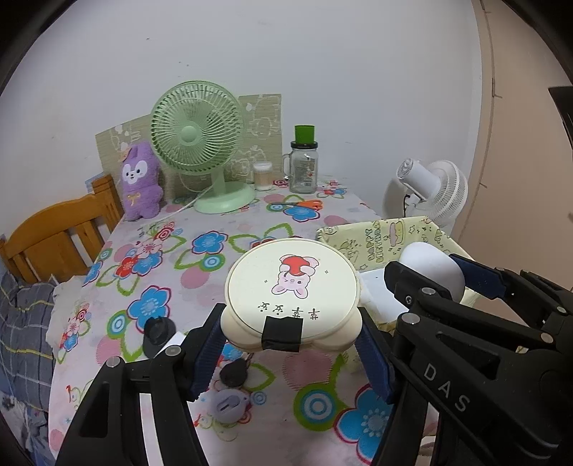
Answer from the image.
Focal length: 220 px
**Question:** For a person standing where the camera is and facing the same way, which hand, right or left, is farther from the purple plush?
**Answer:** right

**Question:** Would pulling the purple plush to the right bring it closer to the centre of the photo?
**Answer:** yes

